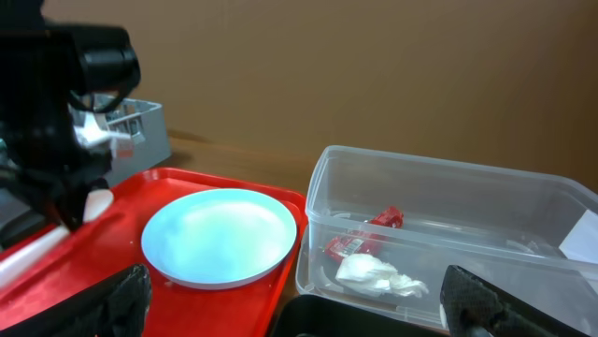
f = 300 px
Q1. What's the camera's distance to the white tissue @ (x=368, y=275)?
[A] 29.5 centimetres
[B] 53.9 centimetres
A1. [A] 29.5 centimetres

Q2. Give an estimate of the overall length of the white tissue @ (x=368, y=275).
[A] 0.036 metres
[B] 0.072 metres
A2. [B] 0.072 metres

